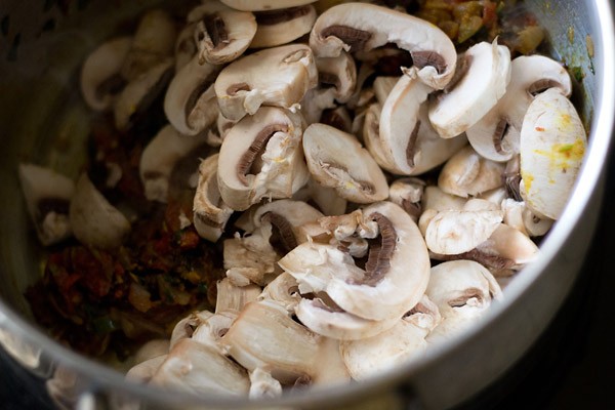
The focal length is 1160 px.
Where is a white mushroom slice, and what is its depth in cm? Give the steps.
Pixel: (550, 153)
Edge pixels: (545, 215), (556, 88)
Size in pixels = √((556 - 545)² + (215 - 88)²) = 127 px
Real size ≈ 4.0 cm
Depth = focal length × real size / size in pixels = 1160 × 4.0 / 127 = 36.5 cm
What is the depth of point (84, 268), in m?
0.423
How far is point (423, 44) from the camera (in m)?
0.398
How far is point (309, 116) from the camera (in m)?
0.419
